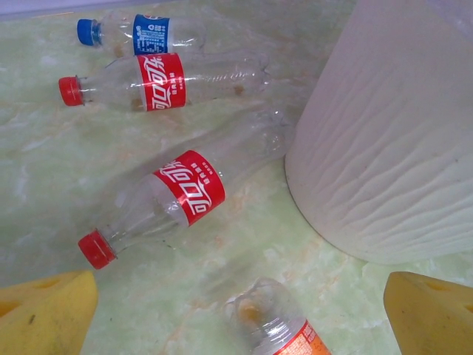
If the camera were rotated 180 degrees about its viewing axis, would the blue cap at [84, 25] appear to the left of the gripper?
No.

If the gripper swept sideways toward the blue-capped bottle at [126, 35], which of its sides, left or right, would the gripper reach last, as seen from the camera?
Left.

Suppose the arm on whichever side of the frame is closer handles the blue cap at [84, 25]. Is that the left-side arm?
Yes.

